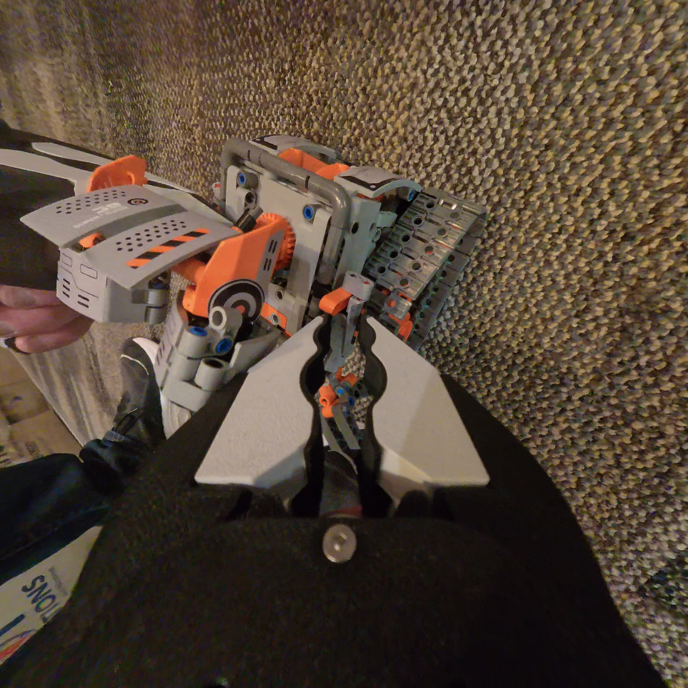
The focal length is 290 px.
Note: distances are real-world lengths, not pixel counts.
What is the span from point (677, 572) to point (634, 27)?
0.316 meters

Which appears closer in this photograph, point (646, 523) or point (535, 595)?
point (535, 595)

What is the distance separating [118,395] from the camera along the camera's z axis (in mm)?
859

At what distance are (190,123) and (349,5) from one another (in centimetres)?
22.3

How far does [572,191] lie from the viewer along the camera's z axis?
0.166m

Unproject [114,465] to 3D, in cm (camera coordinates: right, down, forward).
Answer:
(-38.1, 20.2, 48.0)

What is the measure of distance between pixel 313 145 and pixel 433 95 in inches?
3.70

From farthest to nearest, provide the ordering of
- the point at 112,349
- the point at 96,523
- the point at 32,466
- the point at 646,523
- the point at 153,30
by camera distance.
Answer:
the point at 112,349 > the point at 96,523 > the point at 32,466 > the point at 153,30 > the point at 646,523

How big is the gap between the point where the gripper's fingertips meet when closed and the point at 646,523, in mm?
245

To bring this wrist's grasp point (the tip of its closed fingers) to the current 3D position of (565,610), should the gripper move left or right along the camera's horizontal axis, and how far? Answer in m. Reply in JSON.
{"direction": "right", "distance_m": 0.032}

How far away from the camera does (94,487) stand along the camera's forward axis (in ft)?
1.487

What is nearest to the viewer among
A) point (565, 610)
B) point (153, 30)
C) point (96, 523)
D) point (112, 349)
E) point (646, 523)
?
point (565, 610)

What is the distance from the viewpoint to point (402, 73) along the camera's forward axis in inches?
7.79

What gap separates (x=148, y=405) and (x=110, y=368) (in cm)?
42.5

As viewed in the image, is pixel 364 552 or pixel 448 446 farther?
pixel 448 446

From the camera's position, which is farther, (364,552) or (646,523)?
(646,523)

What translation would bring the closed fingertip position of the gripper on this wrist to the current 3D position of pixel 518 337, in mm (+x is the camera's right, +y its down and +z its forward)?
(123, 10, 52)

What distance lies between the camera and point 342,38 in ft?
0.700

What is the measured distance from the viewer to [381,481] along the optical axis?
0.076 m

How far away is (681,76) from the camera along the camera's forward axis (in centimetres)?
13.4

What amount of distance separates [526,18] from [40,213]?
249 mm

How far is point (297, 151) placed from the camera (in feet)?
0.505

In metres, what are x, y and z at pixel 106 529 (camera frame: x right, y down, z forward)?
(-0.045, 0.035, 0.055)

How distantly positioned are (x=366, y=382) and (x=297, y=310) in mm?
61

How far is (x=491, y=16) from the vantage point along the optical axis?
0.164 m

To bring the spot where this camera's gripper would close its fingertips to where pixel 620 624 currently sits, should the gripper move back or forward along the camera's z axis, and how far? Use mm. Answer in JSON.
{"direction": "back", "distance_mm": 108}

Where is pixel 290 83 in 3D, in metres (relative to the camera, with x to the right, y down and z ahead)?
(-0.046, -0.223, 0.248)
